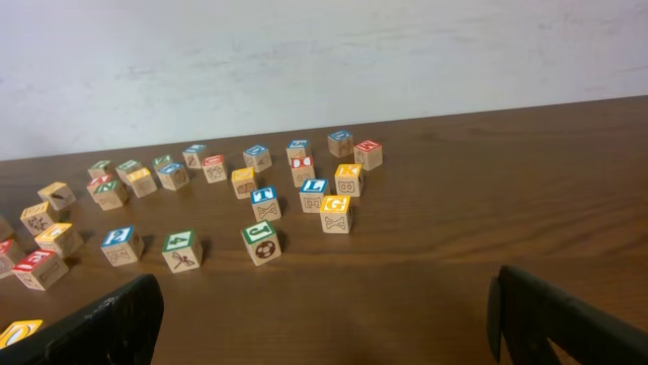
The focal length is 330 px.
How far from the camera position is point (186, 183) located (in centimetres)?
50.6

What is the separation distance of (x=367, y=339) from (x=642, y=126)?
0.510m

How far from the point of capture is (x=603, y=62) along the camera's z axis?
52.6 cm

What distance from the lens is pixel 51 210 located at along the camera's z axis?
452 millimetres

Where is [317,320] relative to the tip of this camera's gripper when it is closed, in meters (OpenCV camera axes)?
(-0.003, 0.081, 0.177)

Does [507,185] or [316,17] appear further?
[316,17]

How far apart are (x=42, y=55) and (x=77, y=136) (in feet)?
0.524

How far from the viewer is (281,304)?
0.956 feet

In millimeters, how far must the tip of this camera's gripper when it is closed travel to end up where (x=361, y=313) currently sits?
195

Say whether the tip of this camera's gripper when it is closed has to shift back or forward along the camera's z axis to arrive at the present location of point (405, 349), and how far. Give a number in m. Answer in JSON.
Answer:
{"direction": "forward", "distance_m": 0.147}

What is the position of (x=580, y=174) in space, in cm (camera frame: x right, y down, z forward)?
(30.9, -0.7, 38.6)

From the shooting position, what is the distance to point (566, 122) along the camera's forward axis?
1.642 feet

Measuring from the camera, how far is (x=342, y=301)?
0.285 meters

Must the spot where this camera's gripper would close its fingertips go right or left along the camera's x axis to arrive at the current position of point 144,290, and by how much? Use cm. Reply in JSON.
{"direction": "left", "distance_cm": 4.6}

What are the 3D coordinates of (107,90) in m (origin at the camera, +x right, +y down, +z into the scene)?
(-0.403, -0.171, 0.616)

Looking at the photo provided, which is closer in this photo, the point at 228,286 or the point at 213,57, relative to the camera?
the point at 228,286

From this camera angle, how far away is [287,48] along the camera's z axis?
21.67 inches

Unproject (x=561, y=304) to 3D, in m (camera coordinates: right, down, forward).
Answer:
(0.053, 0.027, 0.071)

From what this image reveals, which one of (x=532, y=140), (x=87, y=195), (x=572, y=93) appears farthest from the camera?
(x=572, y=93)

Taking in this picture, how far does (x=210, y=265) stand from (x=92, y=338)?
296mm

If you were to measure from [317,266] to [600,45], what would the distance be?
57.0 centimetres

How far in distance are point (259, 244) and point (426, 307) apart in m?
0.164

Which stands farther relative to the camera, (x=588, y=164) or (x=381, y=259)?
(x=588, y=164)

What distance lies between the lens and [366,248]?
33.5 centimetres

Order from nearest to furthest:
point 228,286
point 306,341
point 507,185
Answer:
point 306,341 < point 228,286 < point 507,185

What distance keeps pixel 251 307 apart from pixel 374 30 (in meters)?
0.449

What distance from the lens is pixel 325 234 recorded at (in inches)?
14.24
